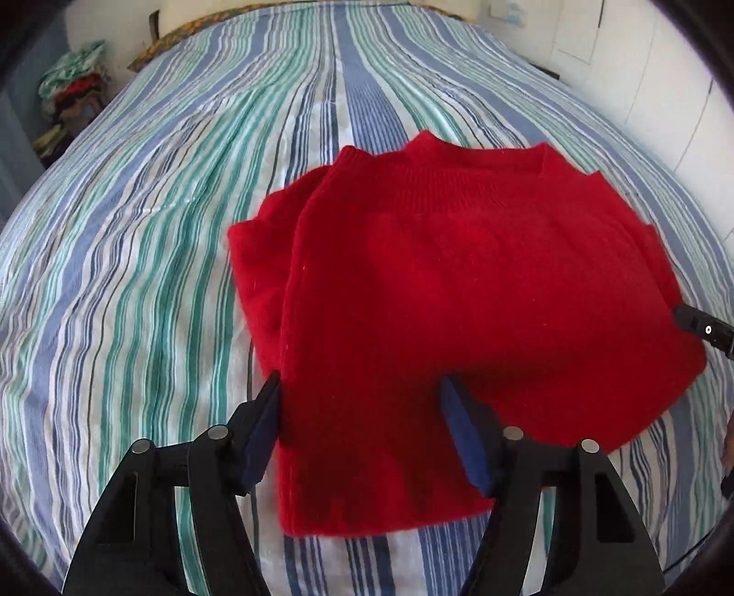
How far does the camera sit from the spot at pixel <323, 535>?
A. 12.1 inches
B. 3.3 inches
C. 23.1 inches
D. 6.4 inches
B

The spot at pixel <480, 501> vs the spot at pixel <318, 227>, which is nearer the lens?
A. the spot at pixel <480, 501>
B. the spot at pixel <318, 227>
A

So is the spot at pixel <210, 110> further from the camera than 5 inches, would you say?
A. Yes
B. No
A

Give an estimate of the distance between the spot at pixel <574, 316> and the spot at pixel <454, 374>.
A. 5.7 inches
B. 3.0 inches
B

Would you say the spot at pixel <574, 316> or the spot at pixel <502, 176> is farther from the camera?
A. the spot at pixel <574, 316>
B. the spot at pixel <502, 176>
B

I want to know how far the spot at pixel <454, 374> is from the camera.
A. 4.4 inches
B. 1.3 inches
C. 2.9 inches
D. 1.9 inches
A

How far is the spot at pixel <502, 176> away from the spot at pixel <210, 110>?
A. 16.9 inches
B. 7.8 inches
A

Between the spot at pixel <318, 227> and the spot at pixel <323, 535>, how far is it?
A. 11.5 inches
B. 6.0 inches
B

